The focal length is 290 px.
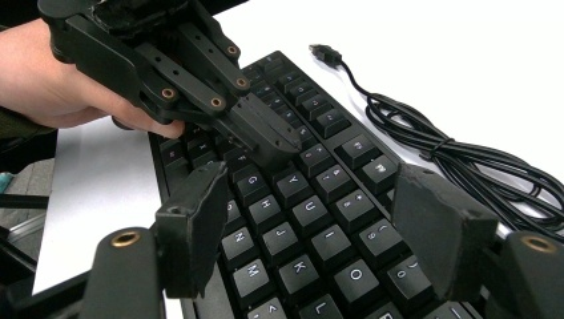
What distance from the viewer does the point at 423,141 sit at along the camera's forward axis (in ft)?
0.53

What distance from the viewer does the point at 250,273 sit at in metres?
0.13

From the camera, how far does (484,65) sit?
0.675 feet

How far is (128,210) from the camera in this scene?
197 mm

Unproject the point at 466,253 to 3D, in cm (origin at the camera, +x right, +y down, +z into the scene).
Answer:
(4.1, 2.1, 6.4)

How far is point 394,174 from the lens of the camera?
14.1 cm

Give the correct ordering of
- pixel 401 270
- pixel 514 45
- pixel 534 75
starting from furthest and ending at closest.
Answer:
pixel 514 45, pixel 534 75, pixel 401 270

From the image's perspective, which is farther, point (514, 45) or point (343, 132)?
point (514, 45)

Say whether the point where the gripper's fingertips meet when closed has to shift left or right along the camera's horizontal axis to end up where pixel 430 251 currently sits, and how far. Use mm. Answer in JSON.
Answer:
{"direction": "right", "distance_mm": 30}

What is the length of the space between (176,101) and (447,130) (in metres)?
0.16

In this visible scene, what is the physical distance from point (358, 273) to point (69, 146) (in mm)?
277

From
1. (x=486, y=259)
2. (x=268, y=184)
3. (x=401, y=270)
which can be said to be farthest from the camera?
(x=268, y=184)

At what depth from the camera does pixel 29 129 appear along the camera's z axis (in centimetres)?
19.0

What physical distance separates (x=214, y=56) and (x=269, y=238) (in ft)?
0.33

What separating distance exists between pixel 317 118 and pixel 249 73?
8.6cm

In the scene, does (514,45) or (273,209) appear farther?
(514,45)

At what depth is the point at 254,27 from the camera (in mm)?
336

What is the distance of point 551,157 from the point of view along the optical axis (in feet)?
0.49

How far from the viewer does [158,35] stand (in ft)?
0.50

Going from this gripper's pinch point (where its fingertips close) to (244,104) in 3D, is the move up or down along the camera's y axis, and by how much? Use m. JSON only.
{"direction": "up", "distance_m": 0.036}

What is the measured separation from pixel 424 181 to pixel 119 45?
0.14 m

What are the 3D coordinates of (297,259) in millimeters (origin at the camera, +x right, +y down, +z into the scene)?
(7, 44, 127)

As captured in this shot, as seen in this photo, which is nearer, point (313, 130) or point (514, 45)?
point (313, 130)

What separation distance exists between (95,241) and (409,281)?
186mm

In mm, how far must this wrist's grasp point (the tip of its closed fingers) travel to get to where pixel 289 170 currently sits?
47

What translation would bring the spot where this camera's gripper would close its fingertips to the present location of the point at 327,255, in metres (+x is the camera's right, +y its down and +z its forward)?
(0.011, 0.035, 0.012)

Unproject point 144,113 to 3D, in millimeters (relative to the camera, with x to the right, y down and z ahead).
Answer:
(-75, -25, 157)
